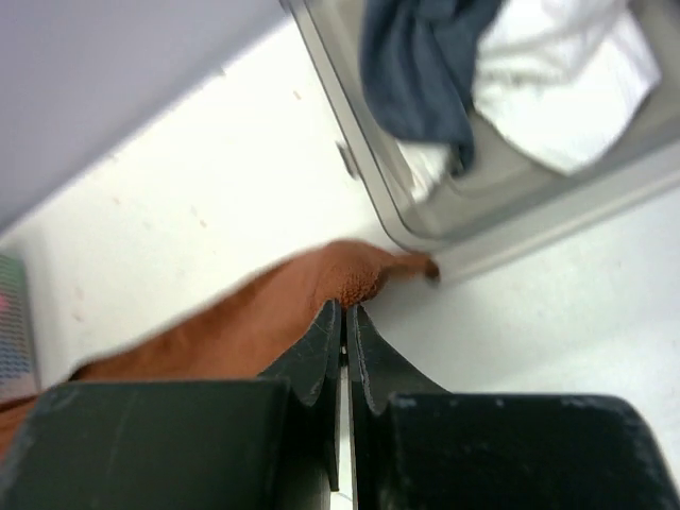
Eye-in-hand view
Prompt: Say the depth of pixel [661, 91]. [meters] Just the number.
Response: 0.348

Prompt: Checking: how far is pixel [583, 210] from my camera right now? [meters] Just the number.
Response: 0.360

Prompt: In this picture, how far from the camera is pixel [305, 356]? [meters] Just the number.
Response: 0.093

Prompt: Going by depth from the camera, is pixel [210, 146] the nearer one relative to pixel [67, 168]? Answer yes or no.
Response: yes

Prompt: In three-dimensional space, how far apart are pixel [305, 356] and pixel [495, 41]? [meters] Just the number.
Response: 0.365

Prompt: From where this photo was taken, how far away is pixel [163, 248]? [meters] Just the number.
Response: 0.573

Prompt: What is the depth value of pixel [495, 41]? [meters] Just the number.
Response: 0.358

